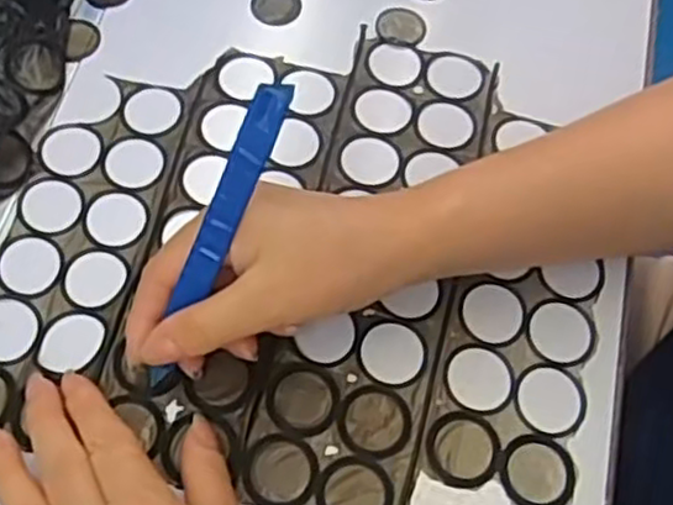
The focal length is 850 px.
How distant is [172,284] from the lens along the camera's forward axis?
0.351 meters

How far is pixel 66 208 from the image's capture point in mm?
411

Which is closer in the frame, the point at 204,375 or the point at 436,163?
the point at 204,375

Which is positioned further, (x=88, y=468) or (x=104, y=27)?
(x=104, y=27)

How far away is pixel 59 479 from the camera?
0.336 m

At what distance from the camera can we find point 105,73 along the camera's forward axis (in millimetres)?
446

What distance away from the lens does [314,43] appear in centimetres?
46.8

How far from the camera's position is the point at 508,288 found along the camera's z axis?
41.2 centimetres

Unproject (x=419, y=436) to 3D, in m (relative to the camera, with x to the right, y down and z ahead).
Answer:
(0.036, 0.081, 0.378)

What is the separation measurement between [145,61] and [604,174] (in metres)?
0.245

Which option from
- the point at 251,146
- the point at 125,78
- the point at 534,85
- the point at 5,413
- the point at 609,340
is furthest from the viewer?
the point at 534,85

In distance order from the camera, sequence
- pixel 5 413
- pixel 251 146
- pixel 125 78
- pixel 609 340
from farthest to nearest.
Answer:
pixel 125 78 > pixel 609 340 > pixel 5 413 > pixel 251 146

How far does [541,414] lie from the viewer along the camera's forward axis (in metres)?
0.386

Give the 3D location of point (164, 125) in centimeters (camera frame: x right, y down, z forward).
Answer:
(-8.9, -6.6, 43.6)

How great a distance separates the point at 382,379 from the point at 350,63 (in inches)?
7.05

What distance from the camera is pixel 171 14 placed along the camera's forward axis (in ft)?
1.533

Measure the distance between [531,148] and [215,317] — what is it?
152 millimetres

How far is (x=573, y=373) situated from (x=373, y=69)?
191mm

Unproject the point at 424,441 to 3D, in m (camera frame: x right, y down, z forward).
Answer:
(0.039, 0.083, 0.377)

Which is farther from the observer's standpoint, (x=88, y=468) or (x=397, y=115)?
(x=397, y=115)

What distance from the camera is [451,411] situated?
38.3cm

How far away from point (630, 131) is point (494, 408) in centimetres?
13.4

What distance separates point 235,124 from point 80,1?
0.392 ft
